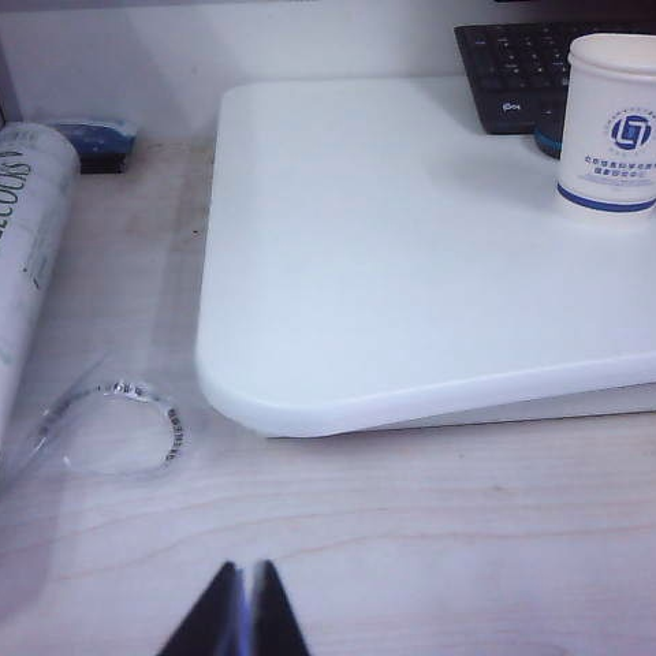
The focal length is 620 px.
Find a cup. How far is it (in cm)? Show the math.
Position in the image: (638, 85)
Opposite edges: (632, 216), (648, 35)
Size in the image = sqrt((648 - 632)^2 + (216 - 35)^2) = 182 px
Actual size: about 9.6 cm
Depth = focal length * actual size / size in the image = 620 * 9.6 / 182 = 32.7 cm
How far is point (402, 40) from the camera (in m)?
0.604
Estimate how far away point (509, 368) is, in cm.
26.1
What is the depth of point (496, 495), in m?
0.275
